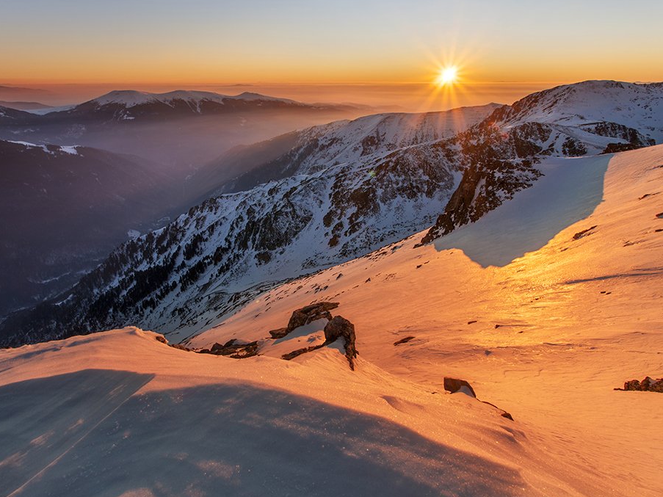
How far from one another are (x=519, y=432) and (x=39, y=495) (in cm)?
718

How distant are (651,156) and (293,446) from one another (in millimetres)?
45529

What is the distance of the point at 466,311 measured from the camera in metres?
18.1

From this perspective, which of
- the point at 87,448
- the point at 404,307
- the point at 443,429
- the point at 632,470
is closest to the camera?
the point at 87,448

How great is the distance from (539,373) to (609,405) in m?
2.51

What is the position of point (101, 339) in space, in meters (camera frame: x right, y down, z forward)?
(-7.49, 2.96, 11.72)

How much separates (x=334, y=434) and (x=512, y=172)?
155ft

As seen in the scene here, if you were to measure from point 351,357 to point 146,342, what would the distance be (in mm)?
6719

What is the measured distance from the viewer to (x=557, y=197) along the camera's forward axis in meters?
36.2

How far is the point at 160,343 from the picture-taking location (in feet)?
43.1

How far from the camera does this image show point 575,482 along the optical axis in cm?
543

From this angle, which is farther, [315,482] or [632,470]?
[632,470]

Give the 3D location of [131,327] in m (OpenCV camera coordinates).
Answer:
(-7.66, 3.04, 13.83)

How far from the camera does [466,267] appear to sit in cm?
2591

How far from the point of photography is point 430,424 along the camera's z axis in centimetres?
558

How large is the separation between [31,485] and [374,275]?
32.1 m

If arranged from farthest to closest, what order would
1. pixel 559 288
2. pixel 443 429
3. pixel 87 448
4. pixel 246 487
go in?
pixel 559 288, pixel 443 429, pixel 87 448, pixel 246 487

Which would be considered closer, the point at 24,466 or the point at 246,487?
the point at 246,487

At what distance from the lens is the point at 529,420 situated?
8663 millimetres

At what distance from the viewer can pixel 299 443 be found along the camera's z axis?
4.41m

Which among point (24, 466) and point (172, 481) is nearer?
point (172, 481)

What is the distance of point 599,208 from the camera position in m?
27.3

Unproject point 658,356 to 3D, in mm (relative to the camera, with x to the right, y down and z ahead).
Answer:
(8699, 2881, 10294)
